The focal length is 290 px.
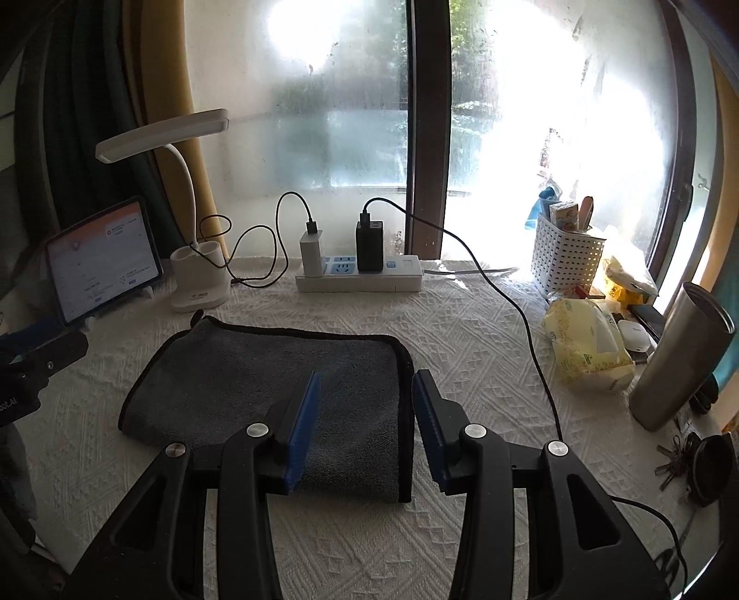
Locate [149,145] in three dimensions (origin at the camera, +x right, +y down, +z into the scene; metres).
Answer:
(-0.228, -0.166, 0.199)

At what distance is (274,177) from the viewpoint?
544 mm

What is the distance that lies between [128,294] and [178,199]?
20.0 centimetres

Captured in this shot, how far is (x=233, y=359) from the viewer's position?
0.960ft

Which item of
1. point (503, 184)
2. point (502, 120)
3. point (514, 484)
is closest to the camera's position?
point (514, 484)

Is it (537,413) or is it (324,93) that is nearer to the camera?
(537,413)

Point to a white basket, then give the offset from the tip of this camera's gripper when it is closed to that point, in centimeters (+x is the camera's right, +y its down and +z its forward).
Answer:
[566, 259], offset (29.4, -10.1, 21.2)

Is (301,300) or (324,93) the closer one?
(301,300)

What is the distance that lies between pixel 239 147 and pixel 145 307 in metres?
0.373

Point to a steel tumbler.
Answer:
[679,356]

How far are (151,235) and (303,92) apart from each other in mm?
403

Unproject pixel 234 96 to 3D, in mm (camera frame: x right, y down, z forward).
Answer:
(-273, -429, 429)

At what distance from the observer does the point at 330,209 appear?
1.933 feet

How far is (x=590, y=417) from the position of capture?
210mm

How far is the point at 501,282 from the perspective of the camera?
1.416 ft

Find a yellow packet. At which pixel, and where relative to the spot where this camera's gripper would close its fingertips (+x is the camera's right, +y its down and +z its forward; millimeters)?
(587, 346), offset (235, 10, 105)

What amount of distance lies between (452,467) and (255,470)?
54mm

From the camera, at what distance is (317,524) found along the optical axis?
0.532 ft

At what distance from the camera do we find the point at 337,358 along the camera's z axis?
301 mm

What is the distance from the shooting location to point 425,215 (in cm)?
53.1
